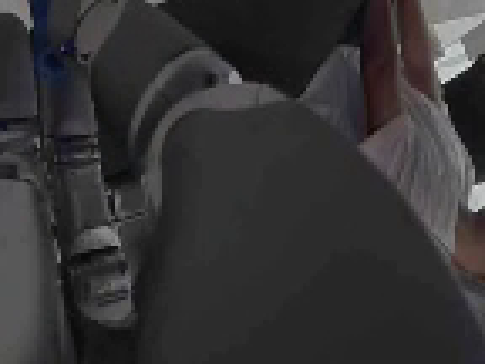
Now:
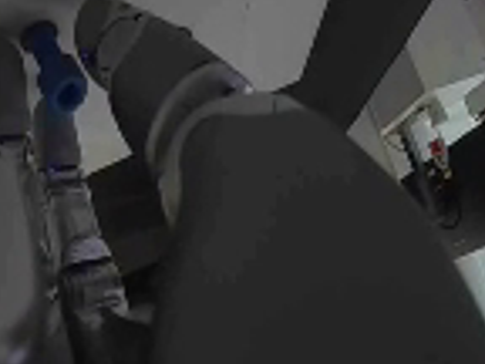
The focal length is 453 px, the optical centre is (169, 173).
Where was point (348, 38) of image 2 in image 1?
out of view
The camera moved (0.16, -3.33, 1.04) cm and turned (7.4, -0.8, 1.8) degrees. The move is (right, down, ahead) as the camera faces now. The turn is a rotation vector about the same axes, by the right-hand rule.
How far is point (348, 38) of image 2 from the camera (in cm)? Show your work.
Same point in image 1: out of view, so can't triangulate
Depth ≈ 25.3 cm
